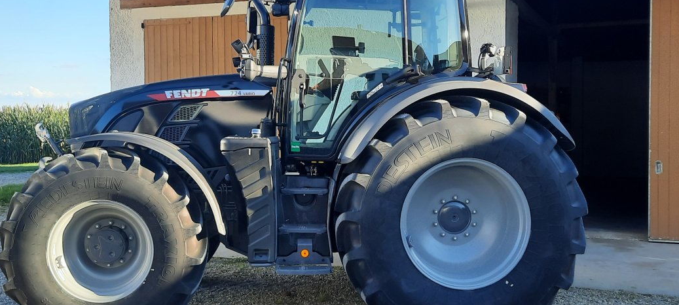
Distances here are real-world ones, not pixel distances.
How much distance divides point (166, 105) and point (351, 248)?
1.53 m

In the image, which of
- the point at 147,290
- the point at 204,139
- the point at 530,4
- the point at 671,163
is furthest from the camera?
the point at 530,4

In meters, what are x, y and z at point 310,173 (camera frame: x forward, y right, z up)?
(4.30, -0.17, -0.12)

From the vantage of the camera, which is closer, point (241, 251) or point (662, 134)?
point (241, 251)

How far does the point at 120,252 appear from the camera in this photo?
3.83m

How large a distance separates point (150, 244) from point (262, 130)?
37.1 inches

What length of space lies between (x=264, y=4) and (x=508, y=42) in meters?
3.91

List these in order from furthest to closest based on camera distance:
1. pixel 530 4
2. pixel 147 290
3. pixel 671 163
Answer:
pixel 530 4 → pixel 671 163 → pixel 147 290

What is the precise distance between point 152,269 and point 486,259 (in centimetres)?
179

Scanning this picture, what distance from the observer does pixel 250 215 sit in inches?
154

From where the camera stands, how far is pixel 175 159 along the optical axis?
149 inches

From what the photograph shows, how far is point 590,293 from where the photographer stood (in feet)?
16.5

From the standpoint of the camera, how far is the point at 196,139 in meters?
4.39

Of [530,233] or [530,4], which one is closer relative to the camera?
[530,233]

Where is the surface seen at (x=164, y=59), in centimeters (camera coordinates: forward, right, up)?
(871, -214, 114)

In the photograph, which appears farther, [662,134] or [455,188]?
[662,134]

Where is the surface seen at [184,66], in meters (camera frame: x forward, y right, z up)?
(8.65, -1.89, 1.05)

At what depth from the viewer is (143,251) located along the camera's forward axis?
3820mm

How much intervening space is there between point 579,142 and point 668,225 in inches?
403

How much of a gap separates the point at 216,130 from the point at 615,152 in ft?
47.5

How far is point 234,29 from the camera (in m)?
8.39

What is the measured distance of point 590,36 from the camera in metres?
15.5

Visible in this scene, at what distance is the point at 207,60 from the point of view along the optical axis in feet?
28.1
